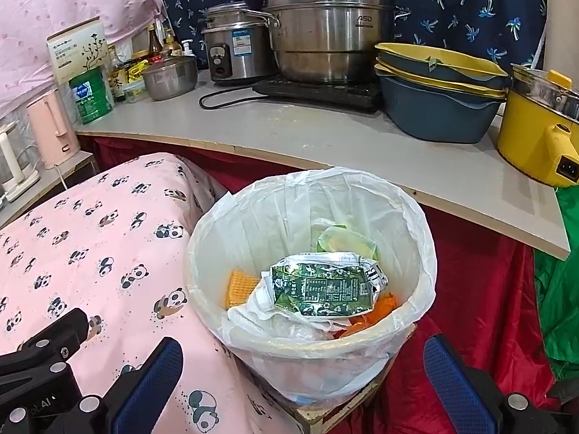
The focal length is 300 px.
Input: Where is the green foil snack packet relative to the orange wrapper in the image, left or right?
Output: Right.
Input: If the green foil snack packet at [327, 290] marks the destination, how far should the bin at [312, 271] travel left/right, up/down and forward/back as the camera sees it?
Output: 1.6 cm to the right, 2.1 cm down, 0.5 cm back.
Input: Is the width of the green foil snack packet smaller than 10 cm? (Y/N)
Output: Y.
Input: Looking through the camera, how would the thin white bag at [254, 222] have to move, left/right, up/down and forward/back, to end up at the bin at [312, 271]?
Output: 7.5 cm to the right, 6.2 cm down, 5.9 cm back.
